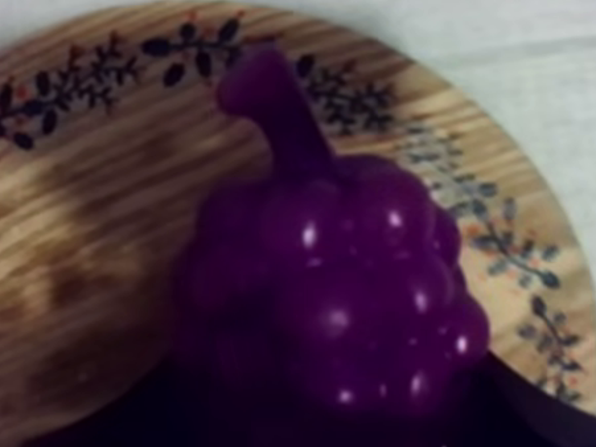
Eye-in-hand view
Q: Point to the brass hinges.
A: brass hinges not visible
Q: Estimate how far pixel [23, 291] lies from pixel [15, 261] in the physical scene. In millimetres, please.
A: 11
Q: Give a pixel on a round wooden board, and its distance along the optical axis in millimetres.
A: [29, 270], 154 mm
